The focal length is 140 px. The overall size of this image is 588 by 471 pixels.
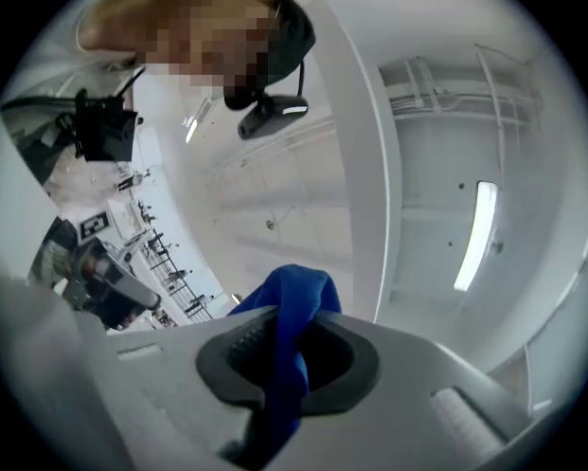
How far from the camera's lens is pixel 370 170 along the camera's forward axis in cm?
62.8

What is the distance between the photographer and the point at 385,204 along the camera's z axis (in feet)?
2.159

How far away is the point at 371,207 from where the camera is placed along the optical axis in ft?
2.316

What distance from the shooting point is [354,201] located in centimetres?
75.2

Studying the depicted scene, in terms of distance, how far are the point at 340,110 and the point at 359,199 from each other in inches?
18.76

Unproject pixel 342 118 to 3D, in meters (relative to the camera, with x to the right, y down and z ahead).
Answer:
(0.242, -0.583, 0.580)

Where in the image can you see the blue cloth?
(290, 307)

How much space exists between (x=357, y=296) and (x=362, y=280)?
0.193m

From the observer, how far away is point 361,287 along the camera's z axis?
98.3 centimetres

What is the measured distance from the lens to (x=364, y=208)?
0.735 meters

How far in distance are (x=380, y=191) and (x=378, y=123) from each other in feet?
1.093

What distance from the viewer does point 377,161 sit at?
23.31 inches

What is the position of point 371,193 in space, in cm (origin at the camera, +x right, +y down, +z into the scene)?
(40.4, -21.7, 67.8)

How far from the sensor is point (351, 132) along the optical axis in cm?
59.0
